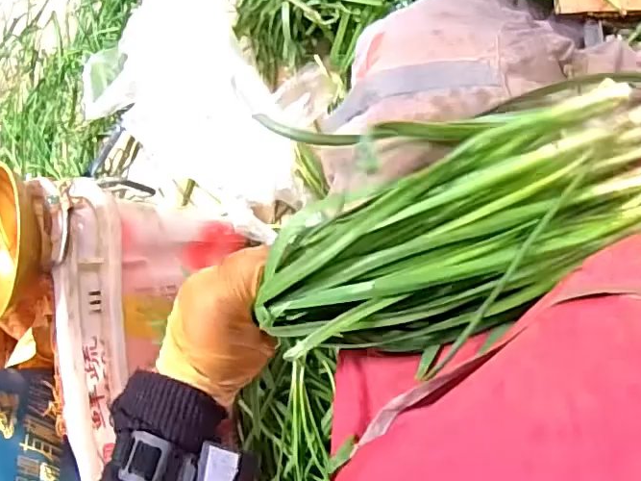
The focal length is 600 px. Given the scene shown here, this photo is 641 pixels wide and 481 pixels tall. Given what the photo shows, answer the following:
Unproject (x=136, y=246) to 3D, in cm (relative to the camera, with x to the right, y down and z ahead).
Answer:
(-24.8, 0.5, 76.8)

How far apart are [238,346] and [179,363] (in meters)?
0.043

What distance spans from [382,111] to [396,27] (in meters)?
0.082

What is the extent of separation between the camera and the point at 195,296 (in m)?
0.387

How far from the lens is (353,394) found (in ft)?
1.350

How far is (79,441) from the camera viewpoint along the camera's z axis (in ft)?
2.106

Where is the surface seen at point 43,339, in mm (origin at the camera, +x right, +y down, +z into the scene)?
(-408, 125, 778)

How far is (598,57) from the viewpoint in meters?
0.403

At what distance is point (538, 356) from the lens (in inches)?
9.57

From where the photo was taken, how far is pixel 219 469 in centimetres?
34.3

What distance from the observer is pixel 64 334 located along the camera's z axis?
0.642 m

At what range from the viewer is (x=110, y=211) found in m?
0.702

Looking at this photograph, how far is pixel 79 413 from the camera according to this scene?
64.5cm

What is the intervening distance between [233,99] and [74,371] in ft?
1.429

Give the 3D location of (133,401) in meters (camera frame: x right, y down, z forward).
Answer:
(-0.132, 0.101, 0.379)

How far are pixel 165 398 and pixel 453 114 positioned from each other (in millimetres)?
260
